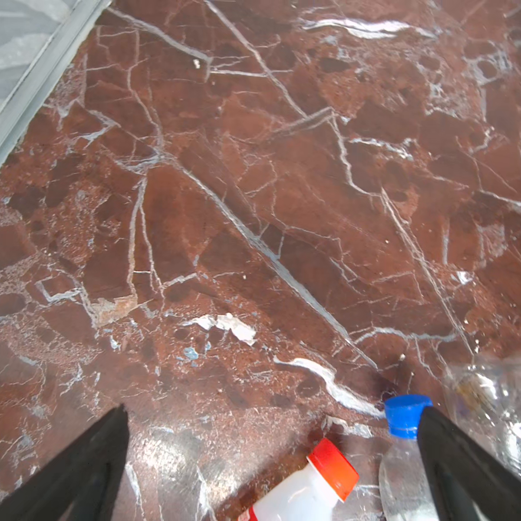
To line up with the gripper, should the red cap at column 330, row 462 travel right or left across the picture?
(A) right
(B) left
(B)
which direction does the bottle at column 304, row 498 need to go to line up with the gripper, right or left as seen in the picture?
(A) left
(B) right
(A)
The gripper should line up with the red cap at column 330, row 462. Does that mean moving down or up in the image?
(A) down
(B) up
(A)
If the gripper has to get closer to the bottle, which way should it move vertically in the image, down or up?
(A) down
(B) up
(A)
